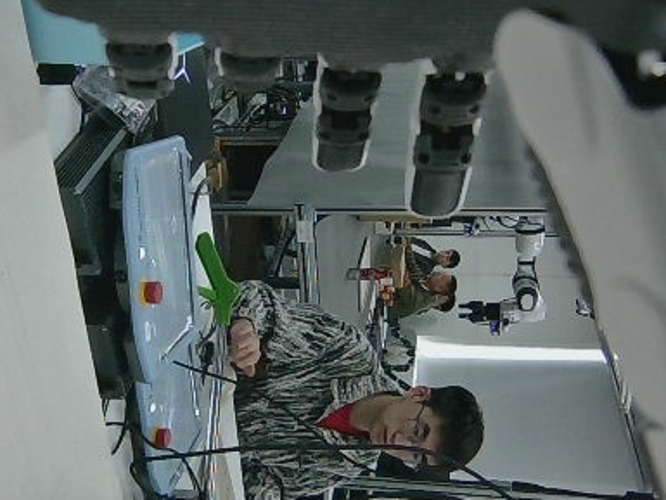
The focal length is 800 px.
Prompt: Checking: how far is the person seen at x=319, y=390 from my camera right now? A rough figure will do. Tell me briefly.
Response: Maybe 200 cm.

Prompt: Checking: how far is point x=478, y=45 from my camera right now? A rough figure will do. Tell me briefly.
Response: Maybe 10 cm.

Prompt: Checking: how far is point x=571, y=192 from my camera right now? A rough figure will do. Tell me briefly.
Response: Maybe 13 cm.

